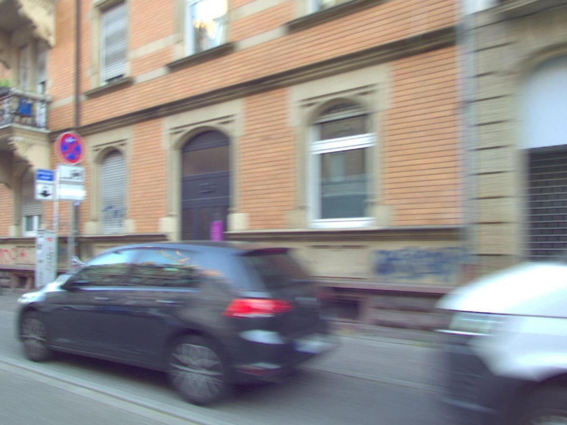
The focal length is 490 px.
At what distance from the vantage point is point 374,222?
7816mm

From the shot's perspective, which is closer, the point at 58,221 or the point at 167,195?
the point at 167,195

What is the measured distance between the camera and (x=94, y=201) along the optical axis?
11112 mm

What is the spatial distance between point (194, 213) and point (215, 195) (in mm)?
626

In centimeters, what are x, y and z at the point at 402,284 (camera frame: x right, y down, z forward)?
(163, 99, 721)

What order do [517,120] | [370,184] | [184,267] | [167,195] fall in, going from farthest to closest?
[167,195]
[370,184]
[517,120]
[184,267]

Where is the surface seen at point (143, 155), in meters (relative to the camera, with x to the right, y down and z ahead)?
(-2.98, -1.19, 10.26)

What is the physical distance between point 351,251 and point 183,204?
3.77m

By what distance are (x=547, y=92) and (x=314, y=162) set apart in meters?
3.24

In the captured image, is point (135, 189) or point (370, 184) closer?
point (370, 184)

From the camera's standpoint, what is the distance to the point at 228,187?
9.27 metres

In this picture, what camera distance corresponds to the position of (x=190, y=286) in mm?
4268

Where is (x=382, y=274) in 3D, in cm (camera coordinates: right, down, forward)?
(140, 88, 743)

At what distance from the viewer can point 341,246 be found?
7.82 m

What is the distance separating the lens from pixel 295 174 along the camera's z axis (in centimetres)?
829

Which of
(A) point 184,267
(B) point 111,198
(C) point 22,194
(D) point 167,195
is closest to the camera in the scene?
(A) point 184,267

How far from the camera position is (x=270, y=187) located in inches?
336

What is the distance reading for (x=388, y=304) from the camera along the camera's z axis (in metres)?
7.34

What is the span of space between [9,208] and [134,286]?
1039cm

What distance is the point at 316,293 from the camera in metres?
4.68

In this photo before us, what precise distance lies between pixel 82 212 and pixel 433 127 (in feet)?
26.2

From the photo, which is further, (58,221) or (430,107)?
(58,221)

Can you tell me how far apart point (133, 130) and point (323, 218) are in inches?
193
